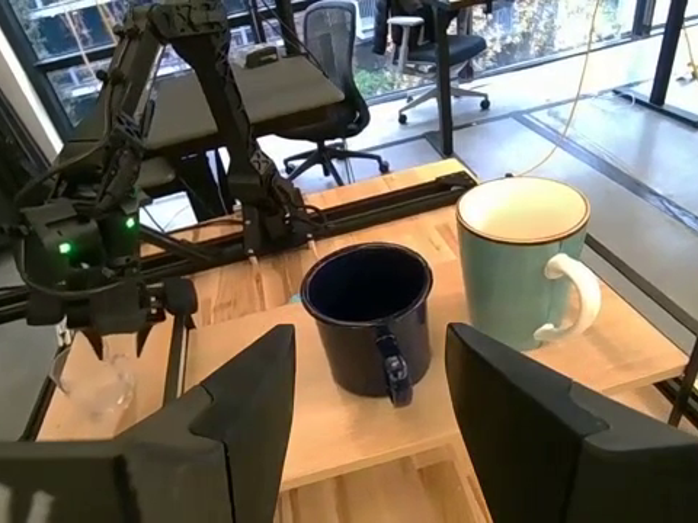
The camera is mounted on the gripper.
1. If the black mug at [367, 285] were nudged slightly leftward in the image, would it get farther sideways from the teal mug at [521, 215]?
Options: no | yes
yes
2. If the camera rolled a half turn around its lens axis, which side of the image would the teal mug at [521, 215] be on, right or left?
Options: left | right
left
